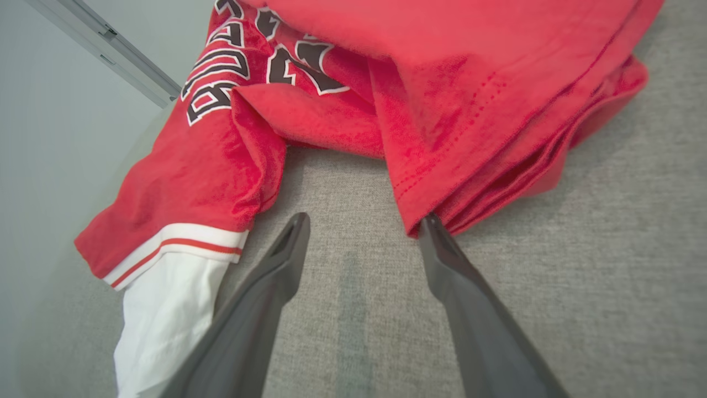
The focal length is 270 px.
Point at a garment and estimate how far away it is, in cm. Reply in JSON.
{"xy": [457, 89], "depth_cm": 9.1}
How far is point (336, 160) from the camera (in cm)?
16.7
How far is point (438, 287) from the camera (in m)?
0.083
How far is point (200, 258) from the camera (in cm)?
14.9
